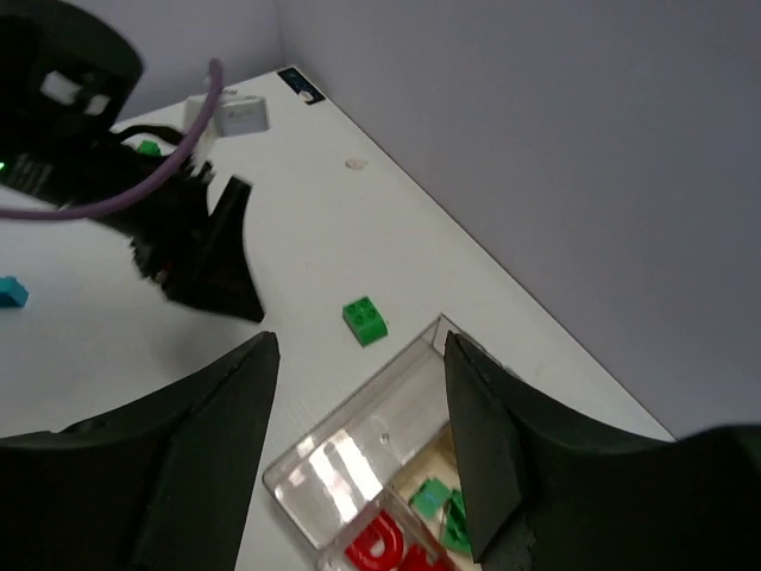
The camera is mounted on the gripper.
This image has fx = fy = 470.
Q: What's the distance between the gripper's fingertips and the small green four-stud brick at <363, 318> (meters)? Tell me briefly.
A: Approximately 0.360 m.
